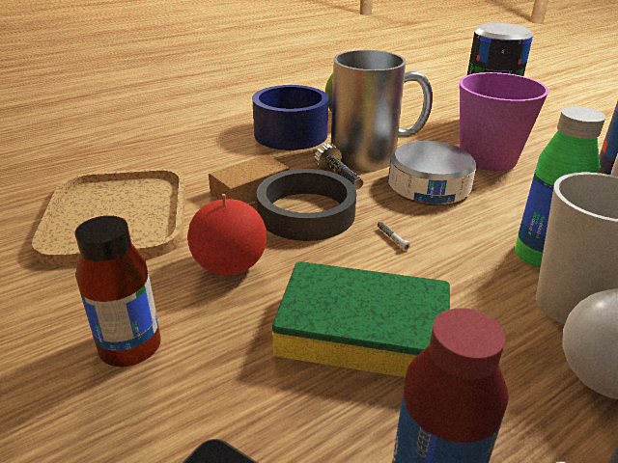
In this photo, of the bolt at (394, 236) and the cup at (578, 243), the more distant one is the bolt.
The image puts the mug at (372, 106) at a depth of 21.7 in.
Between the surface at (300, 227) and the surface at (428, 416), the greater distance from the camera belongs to the surface at (300, 227).
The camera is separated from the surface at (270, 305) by 16.0 in.
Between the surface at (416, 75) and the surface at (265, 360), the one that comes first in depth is the surface at (265, 360).
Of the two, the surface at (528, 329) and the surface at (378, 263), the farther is the surface at (378, 263).
